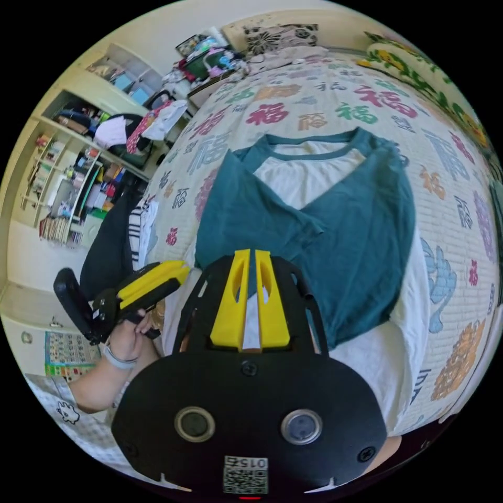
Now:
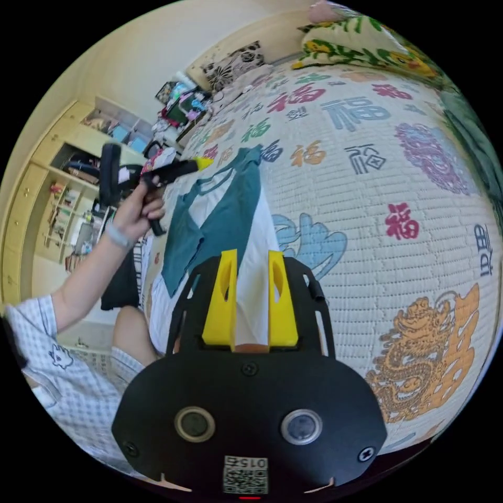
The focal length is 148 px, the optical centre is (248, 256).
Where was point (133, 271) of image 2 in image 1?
[128, 249]
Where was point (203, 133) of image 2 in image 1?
[237, 89]
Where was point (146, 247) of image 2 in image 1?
[147, 216]
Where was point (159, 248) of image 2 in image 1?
[176, 221]
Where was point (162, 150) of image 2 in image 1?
[171, 102]
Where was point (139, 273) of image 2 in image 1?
[136, 254]
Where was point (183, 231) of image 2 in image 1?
[253, 205]
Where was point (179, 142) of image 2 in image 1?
[191, 97]
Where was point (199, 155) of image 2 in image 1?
[247, 108]
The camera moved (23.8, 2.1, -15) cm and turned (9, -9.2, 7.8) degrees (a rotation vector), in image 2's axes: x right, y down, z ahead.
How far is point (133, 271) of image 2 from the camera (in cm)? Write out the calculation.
Match in image 1: (128, 249)
Lens distortion: too large to triangulate
Depth by eye ≈ 59.2 cm
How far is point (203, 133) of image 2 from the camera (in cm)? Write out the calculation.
Match in image 1: (237, 89)
Lens distortion: too large to triangulate
Depth by eye ≈ 79.8 cm
